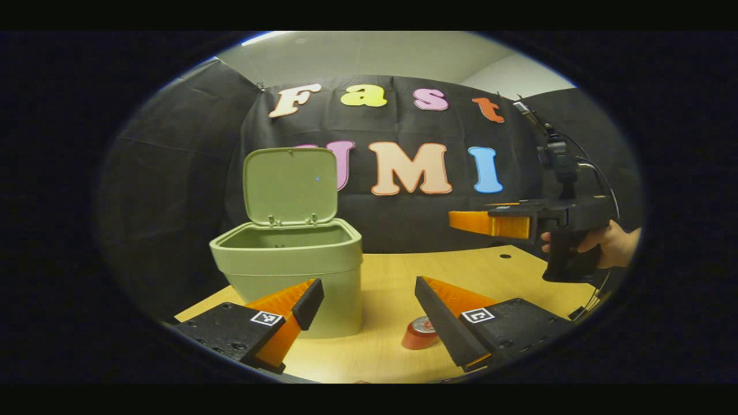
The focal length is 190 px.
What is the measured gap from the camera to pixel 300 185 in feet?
1.153

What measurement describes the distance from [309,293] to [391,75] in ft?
3.516

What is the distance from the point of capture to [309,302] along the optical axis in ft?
0.364

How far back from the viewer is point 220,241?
196 millimetres

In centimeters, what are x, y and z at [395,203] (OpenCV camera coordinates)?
(11.1, -2.9, 76.9)

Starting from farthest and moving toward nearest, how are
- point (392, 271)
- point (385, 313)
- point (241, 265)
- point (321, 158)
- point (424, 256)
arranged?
point (424, 256) > point (392, 271) > point (385, 313) > point (321, 158) > point (241, 265)

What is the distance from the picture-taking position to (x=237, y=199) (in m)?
0.766

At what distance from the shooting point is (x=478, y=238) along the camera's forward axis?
77.5 centimetres

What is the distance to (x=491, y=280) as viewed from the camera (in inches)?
19.99

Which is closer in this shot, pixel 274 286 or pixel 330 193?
pixel 274 286

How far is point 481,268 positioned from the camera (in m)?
0.617

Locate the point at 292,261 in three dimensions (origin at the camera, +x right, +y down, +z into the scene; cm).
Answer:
(-9.3, 7.1, 19.7)

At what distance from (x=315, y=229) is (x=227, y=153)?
2.518 ft

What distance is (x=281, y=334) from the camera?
6.3 centimetres

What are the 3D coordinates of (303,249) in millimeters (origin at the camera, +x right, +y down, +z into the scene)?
(-77, 53, 198)

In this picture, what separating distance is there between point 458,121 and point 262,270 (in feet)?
3.129

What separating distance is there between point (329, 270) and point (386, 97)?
2.874ft

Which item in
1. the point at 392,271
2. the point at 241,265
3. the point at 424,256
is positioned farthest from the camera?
the point at 424,256

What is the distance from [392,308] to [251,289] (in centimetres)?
38.3

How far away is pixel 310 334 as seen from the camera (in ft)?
0.868

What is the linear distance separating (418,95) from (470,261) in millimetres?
932

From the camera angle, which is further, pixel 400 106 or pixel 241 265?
pixel 400 106
